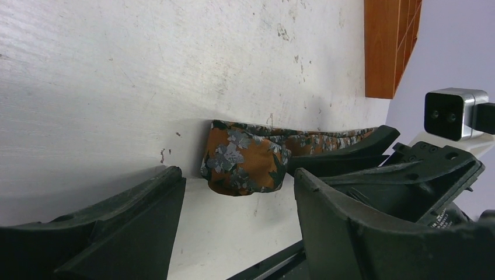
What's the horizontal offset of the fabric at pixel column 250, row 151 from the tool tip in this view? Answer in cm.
right 0.7 cm
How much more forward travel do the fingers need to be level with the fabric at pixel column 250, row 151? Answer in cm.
1.2 cm
